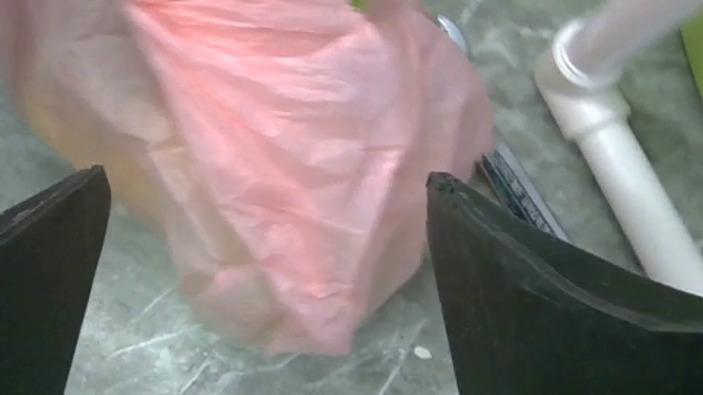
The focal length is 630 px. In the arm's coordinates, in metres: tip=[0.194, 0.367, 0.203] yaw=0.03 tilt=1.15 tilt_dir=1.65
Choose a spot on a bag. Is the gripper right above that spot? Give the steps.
Bag: at (267, 104)
Where the gripper would land: (288, 212)
Gap right in the image: about -0.004 m
Gap up in the image: about 0.032 m
Image right, in the arm's axes = (cos(yaw), sin(yaw)) = (cos(0.03), sin(0.03)) = (1.000, 0.030)
Image up, in the arm's axes = (-sin(yaw), cos(yaw)) = (-0.030, 1.000)
Move = gap right * image right + gap up * image up = -0.004 * (1.000, 0.030) + 0.032 * (-0.030, 1.000) = (-0.005, 0.032) m
Goal = tip + move = (0.194, 0.367) + (-0.005, 0.032) = (0.189, 0.399) m
Length of the move = sqrt((-0.005)^2 + 0.032^2) = 0.032 m
Lined up (within 0.02 m)? 0.032 >= 0.02, so no
